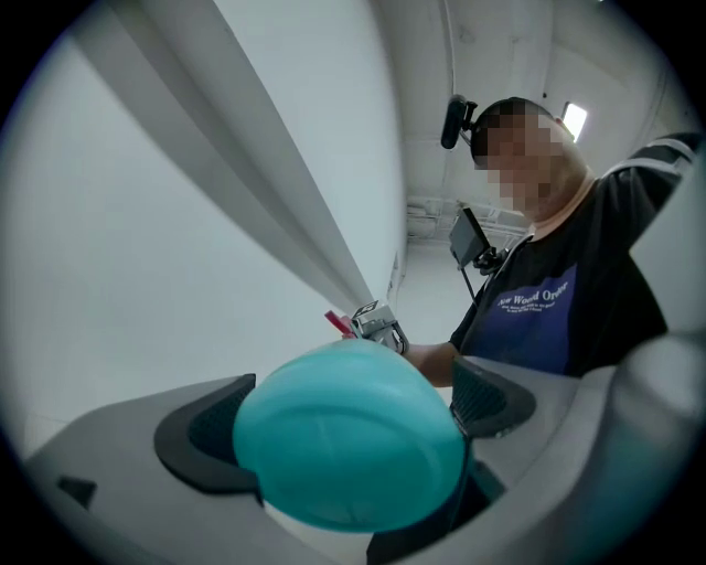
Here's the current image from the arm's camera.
Query: Can you estimate how far the surface at x=256, y=221 is from the surface at x=327, y=254? [centimeters] Format: JSON
Result: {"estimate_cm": 37.2}
Query: Checking: how far is the surface at x=302, y=262 from my camera right now? [centimeters] Format: JSON
Result: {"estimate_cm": 64.3}
Query: From this vantage point, how far off is the surface at x=327, y=254? [centimeters] Format: JSON
Result: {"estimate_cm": 75.0}
Query: nearer the camera? the surface at x=249, y=142 or the surface at x=256, y=221
Format: JSON
Result: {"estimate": "surface at x=249, y=142"}
Query: Which is the more faraway one, the surface at x=419, y=150 or the surface at x=227, y=276? Format: JSON
Result: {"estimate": "surface at x=419, y=150"}
